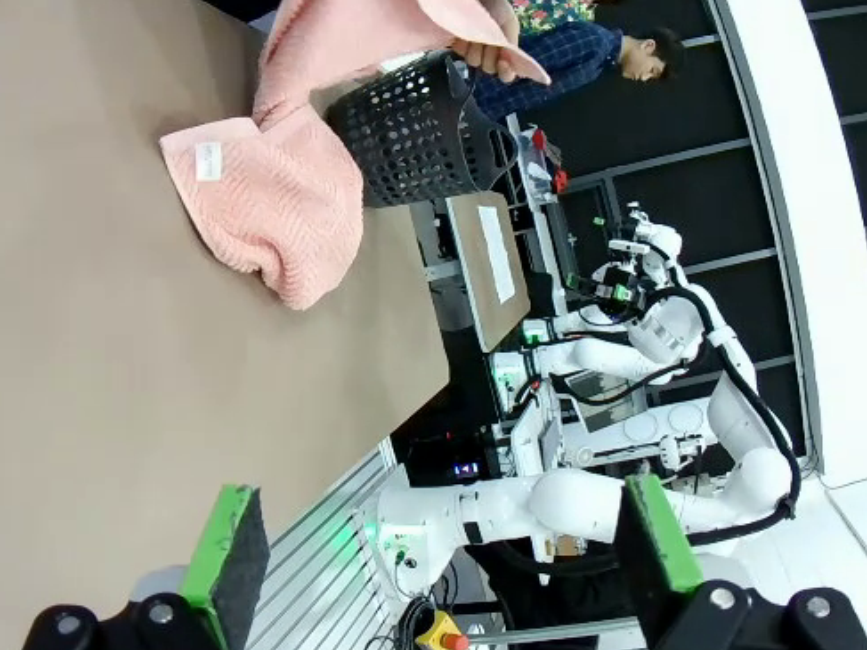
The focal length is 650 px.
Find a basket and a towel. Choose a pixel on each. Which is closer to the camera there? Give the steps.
Basket: at (413, 127), depth ≈ 90.3 cm
Towel: at (271, 186), depth ≈ 66.3 cm
Compare the depths: 66.3 < 90.3
Closer: towel
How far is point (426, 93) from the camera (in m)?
0.882
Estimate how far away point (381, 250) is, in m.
1.077
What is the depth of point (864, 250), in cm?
398.4
